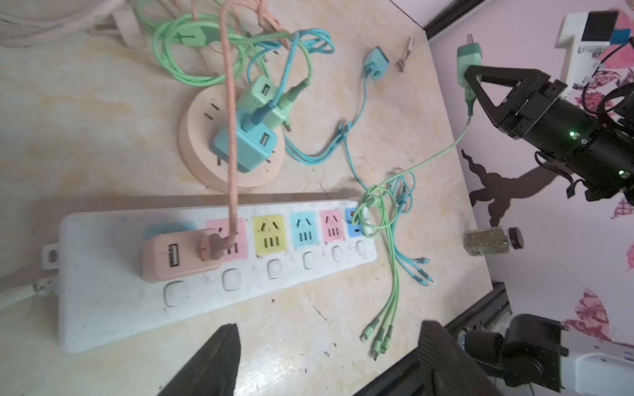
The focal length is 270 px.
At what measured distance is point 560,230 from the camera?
62.3cm

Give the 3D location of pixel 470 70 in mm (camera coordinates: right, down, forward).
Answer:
(202, -156, 341)

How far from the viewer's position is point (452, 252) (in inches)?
22.54

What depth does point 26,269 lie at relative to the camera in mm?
183

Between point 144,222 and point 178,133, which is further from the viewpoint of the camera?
point 178,133

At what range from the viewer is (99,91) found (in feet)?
0.743

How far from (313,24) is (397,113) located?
233 mm

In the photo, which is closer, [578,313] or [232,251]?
[232,251]

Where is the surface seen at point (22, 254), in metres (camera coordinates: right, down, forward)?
(-0.187, 0.034, 0.183)

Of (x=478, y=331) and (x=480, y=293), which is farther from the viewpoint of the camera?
(x=480, y=293)

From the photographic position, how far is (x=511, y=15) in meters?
0.685

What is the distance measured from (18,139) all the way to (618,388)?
2.095 ft

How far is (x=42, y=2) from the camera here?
0.215 m

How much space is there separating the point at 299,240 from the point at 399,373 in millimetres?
246

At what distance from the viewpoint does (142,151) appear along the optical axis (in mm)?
238

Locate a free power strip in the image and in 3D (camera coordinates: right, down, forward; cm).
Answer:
[110,302], at (-13.1, 6.2, 18.2)

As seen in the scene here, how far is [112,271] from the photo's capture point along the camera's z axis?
186 mm

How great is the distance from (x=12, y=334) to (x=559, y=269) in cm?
88.6
